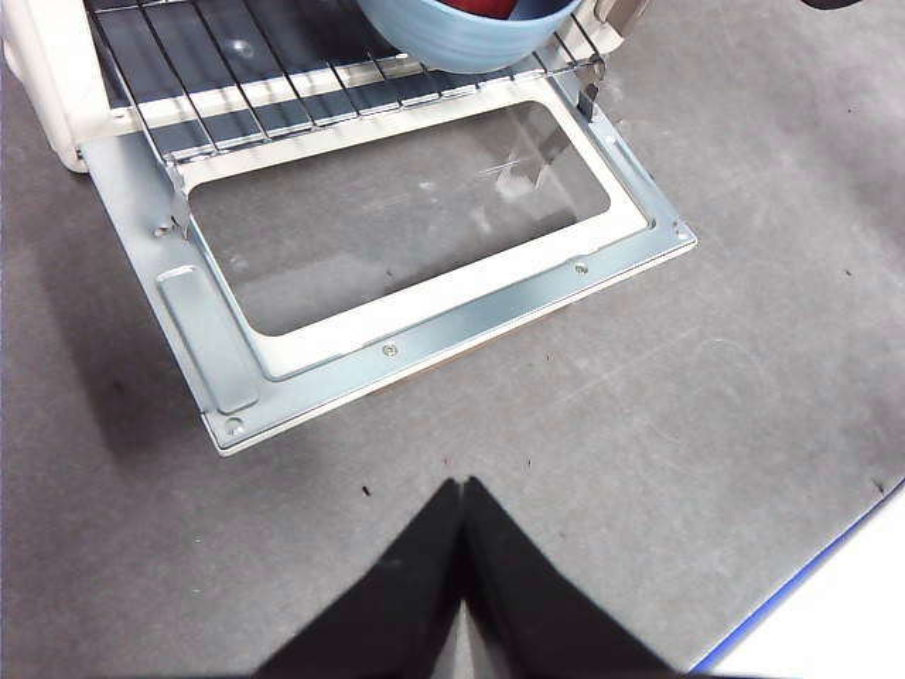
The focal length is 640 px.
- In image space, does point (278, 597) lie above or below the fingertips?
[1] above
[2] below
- [2]
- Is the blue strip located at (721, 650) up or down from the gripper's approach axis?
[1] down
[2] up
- [1]
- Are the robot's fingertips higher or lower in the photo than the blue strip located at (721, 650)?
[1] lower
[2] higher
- [2]
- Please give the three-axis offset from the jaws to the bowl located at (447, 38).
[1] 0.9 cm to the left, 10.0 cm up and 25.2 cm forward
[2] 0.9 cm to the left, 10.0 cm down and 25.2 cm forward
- [1]
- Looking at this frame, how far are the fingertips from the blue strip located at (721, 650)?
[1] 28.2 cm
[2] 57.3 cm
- [1]
